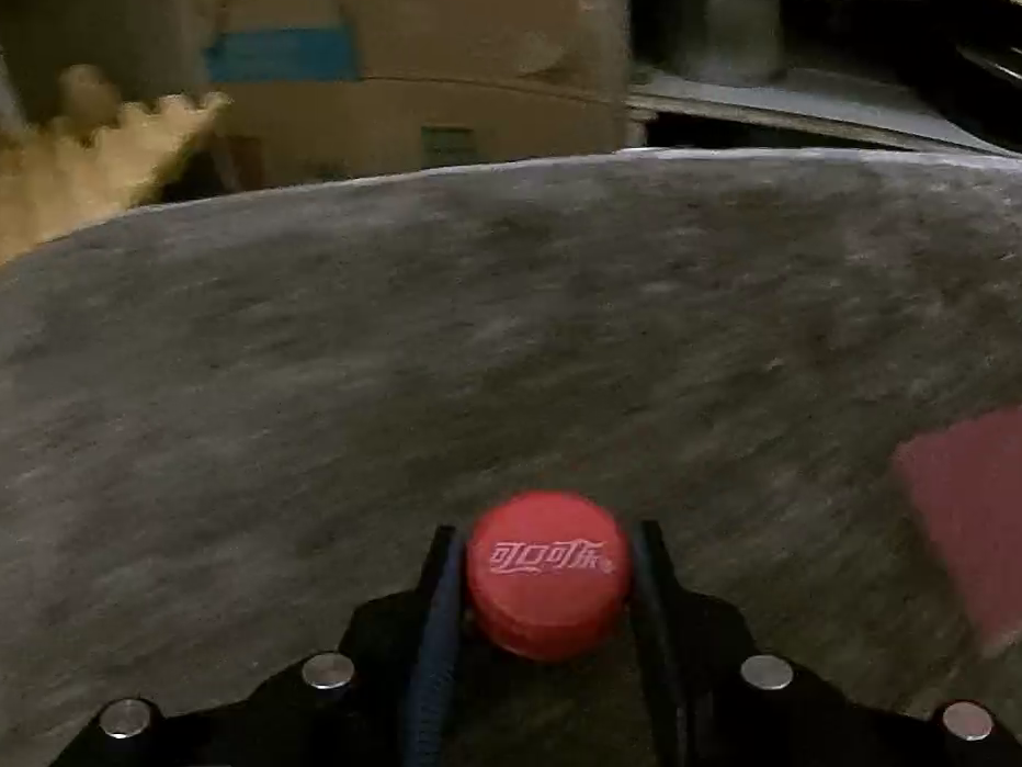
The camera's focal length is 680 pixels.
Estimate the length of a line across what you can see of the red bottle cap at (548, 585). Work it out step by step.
Real span ~ 3.1 cm
Endpoints: (548, 492), (548, 663)
Span in pixels = 663 - 492 = 171 px
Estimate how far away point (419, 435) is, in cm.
16.9
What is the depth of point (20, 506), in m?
0.154
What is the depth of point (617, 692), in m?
0.127
